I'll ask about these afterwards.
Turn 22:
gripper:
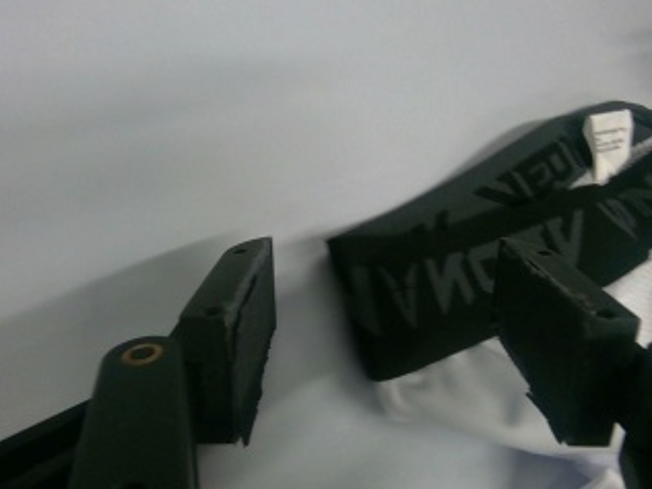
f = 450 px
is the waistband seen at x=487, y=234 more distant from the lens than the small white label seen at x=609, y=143 no
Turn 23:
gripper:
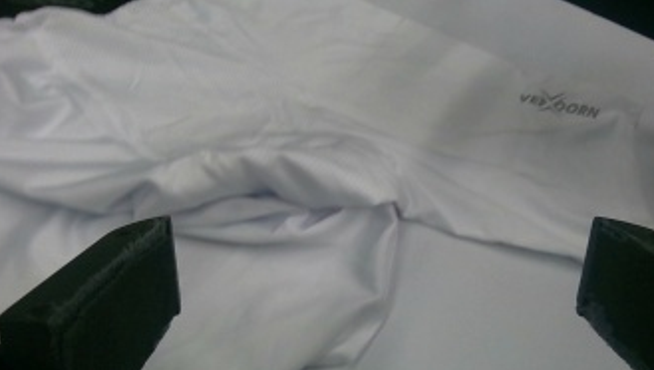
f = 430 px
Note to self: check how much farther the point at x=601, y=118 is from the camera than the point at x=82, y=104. 0.086 m
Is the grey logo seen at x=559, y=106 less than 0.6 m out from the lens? yes
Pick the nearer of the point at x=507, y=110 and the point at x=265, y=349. the point at x=265, y=349
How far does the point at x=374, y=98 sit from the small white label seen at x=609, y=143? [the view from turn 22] 0.111 m
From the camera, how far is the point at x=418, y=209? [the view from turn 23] 0.257 m
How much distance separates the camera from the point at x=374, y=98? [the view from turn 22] 0.160 m
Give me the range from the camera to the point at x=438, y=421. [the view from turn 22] 0.119 m
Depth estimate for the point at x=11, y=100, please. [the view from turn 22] 0.109 m
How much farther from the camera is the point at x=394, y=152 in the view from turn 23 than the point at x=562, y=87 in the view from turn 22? 0.064 m
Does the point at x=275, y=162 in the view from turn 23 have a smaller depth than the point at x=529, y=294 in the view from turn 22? no
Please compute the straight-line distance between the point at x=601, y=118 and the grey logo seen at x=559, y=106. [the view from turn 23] 0.037 m
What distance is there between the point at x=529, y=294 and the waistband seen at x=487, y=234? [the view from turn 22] 0.055 m
